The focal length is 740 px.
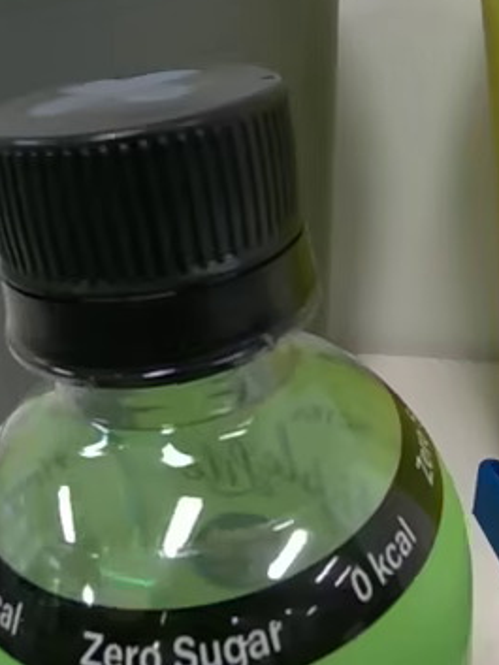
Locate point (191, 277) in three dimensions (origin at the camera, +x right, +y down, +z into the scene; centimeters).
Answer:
(-0.8, -0.7, 9.4)

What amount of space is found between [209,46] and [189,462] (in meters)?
0.12

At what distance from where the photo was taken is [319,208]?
25.5cm

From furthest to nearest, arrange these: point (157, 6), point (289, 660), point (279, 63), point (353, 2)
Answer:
point (353, 2)
point (279, 63)
point (157, 6)
point (289, 660)

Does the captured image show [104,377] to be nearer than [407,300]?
Yes

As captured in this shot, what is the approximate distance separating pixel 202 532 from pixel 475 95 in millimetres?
278

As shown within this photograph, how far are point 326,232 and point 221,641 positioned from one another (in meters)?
0.19

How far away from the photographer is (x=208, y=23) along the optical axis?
0.584 ft

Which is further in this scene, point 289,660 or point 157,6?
point 157,6

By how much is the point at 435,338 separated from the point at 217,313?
32.3cm

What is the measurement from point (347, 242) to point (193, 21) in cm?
22.1

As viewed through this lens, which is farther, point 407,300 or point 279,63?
point 407,300

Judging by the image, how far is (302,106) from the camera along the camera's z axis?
0.22 meters

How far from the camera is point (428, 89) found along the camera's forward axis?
0.33 m

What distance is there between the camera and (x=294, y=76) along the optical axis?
210mm

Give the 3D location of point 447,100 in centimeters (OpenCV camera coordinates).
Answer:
(8.8, -10.4, 32.8)

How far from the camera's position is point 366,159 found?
355 mm

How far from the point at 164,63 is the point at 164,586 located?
0.13 meters

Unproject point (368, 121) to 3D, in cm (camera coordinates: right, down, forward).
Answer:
(5.6, -9.9, 34.4)

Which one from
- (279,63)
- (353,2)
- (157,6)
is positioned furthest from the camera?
(353,2)

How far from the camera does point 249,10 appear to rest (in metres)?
0.18

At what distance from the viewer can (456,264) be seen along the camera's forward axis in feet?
1.23

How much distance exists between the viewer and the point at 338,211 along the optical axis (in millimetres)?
377
